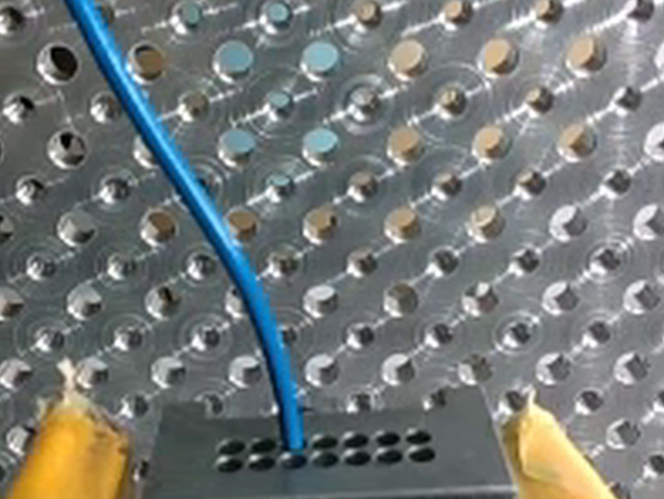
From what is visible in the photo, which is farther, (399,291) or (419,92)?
(399,291)

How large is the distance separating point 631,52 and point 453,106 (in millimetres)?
41

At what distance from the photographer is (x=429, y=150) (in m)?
0.244

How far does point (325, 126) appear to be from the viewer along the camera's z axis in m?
0.240

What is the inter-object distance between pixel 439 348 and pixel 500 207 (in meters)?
0.041

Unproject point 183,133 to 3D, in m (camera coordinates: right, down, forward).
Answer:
(-0.035, -0.027, 0.240)

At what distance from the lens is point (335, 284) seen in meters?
0.255

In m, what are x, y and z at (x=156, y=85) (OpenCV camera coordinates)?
(-0.041, -0.038, 0.235)

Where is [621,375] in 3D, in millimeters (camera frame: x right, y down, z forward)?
(76, 33, 269)

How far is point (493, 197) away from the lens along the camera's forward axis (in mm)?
248

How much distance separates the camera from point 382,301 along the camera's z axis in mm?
257

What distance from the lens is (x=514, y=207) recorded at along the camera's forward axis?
0.819 ft

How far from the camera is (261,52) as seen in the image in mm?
234

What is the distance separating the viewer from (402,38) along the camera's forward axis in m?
0.234

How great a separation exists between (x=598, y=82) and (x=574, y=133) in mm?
13

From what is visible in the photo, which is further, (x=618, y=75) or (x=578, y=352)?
(x=578, y=352)

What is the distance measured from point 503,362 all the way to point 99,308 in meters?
0.105

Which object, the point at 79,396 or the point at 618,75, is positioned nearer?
the point at 618,75

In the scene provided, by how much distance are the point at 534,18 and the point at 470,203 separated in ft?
0.148

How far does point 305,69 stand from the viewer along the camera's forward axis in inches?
9.26
